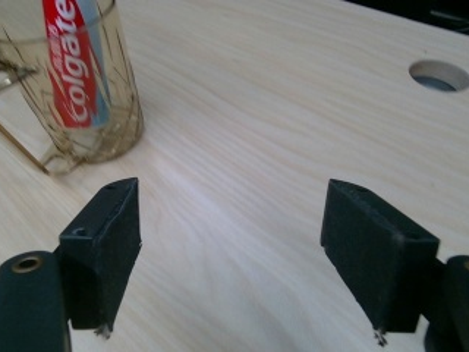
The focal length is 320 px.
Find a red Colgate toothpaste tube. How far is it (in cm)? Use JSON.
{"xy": [76, 57], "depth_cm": 17.8}
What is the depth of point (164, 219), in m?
0.210
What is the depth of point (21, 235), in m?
0.209
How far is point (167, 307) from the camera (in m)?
0.175
